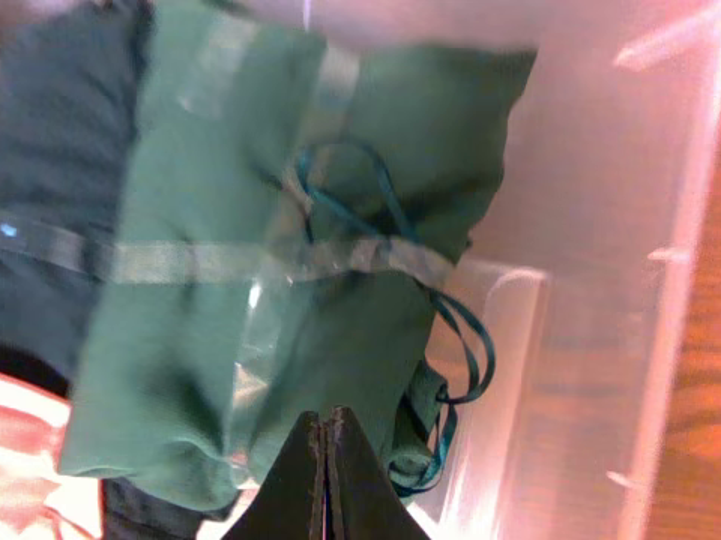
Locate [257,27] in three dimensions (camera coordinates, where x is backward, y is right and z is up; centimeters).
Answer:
(-15.6, -3.4, 7.9)

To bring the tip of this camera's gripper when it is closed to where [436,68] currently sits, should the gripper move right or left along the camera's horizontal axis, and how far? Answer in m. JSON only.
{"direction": "right", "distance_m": 0.032}

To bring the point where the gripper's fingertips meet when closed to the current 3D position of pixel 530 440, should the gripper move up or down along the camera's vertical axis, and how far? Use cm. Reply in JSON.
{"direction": "down", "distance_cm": 5.3}

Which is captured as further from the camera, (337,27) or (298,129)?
(337,27)

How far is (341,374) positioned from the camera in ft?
0.525

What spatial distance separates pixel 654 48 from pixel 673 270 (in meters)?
0.121

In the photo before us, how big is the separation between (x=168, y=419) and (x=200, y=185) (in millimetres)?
79

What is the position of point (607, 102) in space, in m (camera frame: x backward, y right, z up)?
(-0.266, 0.130, 0.089)

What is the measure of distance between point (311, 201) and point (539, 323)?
0.152 metres

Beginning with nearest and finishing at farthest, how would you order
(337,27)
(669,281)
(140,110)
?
(140,110)
(337,27)
(669,281)

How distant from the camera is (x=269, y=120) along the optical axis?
15.6 cm

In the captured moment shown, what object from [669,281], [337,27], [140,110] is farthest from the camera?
[669,281]

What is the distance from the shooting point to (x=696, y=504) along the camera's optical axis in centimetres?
27.6

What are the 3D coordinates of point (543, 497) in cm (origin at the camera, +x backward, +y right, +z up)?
(-25.7, 9.3, -11.7)

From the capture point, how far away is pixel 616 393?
266 mm

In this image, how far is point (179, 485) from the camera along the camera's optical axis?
0.175 metres

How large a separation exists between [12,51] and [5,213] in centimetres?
5.9

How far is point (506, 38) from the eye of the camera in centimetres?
25.4

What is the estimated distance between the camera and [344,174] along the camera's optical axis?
0.163m

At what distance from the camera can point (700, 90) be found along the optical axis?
279mm

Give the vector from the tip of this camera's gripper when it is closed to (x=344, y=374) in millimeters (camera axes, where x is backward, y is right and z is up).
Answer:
(-65, 2, 0)

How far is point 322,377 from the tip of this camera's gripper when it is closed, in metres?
0.066

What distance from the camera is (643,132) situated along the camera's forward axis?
0.890ft

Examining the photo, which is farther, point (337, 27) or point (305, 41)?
point (337, 27)

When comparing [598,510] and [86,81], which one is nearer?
[86,81]

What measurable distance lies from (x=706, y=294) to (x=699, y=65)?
12.6cm

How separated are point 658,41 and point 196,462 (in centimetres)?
31.1
